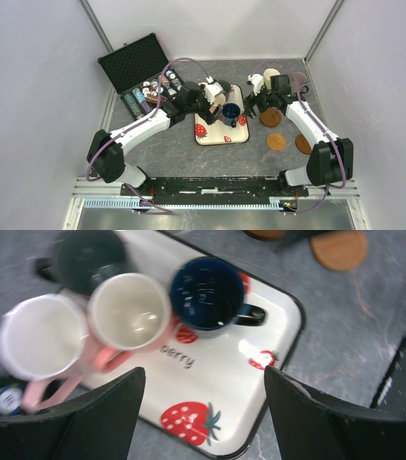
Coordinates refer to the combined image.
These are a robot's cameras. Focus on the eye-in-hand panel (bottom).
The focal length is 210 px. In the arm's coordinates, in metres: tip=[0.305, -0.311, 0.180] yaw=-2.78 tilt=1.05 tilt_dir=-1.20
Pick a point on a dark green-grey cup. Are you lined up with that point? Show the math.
Dark green-grey cup: at (88, 259)
Where the gripper would land if lowered vertically: (206, 376)
Offset right in the picture ≈ -0.154 m
Offset up in the picture ≈ 0.155 m
Picture right, in the arm's axes = (cos(yaw), sin(yaw)) = (cos(-2.78), sin(-2.78)) = (-0.935, -0.354)
Picture up, in the arm's axes = (-sin(yaw), cos(yaw)) = (0.354, -0.935)
Move = offset right × picture right + offset up × picture up = -0.154 × (-0.935, -0.354) + 0.155 × (0.354, -0.935) = (0.199, -0.090) m
Target = tip + move = (0.305, -0.311) + (0.199, -0.090) = (0.504, -0.401) m
Length of the move = √(0.199² + (-0.090)²) = 0.218 m
Lined up (within 0.02 m)? 0.218 ≥ 0.02, so no
